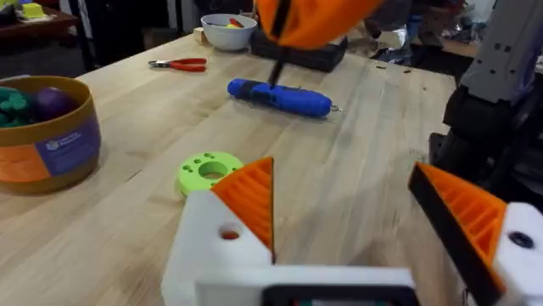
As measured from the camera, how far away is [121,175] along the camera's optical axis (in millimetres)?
415

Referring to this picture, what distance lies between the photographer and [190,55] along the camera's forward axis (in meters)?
0.810

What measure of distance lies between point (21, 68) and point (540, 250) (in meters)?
3.429

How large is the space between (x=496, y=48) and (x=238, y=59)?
590mm

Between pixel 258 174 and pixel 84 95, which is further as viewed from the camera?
pixel 84 95

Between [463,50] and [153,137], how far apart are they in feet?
4.394

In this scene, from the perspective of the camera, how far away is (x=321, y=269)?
0.105 metres

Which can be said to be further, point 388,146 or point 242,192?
point 388,146

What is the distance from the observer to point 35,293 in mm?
279

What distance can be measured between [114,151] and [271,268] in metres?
0.420

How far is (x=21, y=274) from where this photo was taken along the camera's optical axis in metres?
0.291

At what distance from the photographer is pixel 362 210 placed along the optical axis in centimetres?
40.3

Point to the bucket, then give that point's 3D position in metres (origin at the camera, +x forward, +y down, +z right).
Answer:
(47, 132), at (0.329, -0.025, -0.236)

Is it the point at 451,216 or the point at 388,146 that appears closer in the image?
the point at 451,216

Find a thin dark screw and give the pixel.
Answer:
[276, 69]

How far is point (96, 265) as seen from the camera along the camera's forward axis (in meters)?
0.306

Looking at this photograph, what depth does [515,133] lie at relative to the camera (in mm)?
389

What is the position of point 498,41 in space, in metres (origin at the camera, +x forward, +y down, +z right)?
(0.350, -0.130, 0.260)

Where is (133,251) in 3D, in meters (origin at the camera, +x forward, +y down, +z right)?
(0.323, 0.099, -0.141)
